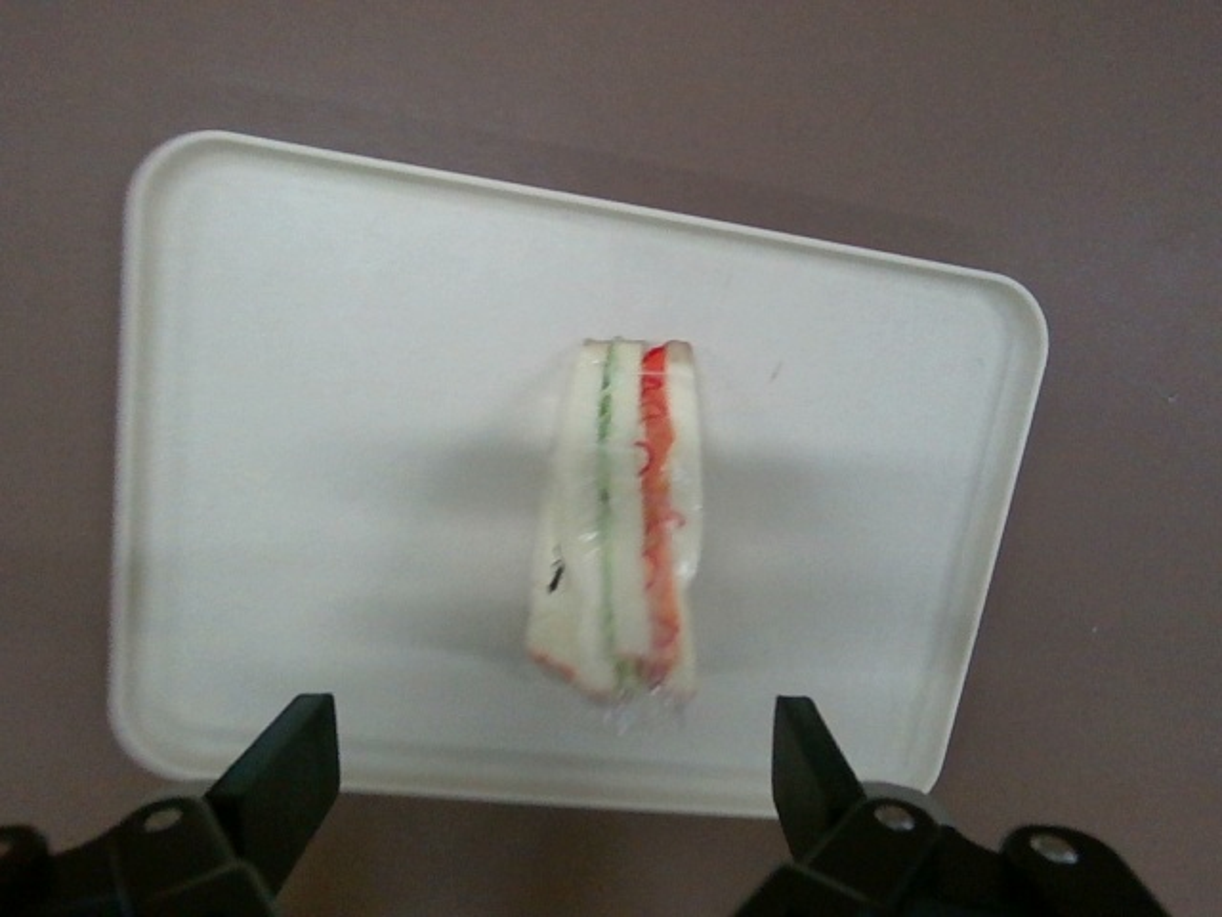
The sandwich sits 28.4 centimeters from the camera.
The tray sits 30.0 centimeters from the camera.
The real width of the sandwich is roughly 6.6 centimeters.
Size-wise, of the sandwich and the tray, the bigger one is the tray.
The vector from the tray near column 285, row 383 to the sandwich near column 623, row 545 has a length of 15.2 centimeters.
